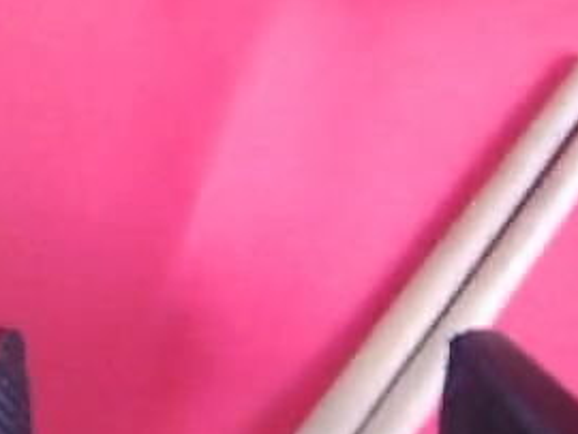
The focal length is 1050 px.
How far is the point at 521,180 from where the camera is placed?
162 millimetres

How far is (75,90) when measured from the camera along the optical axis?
177 millimetres

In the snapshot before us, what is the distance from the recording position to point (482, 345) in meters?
0.114

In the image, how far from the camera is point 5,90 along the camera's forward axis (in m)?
0.179

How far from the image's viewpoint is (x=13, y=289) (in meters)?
0.176

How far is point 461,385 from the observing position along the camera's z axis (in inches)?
4.44

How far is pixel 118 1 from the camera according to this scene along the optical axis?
0.177m
